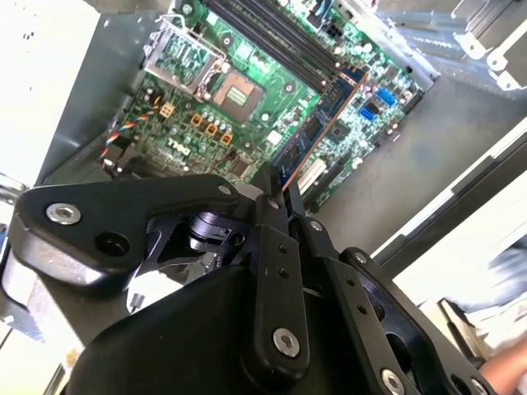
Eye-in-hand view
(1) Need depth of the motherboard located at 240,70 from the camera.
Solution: 324 mm
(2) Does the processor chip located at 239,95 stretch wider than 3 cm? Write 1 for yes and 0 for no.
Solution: 1
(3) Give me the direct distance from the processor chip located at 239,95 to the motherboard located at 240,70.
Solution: 24 mm
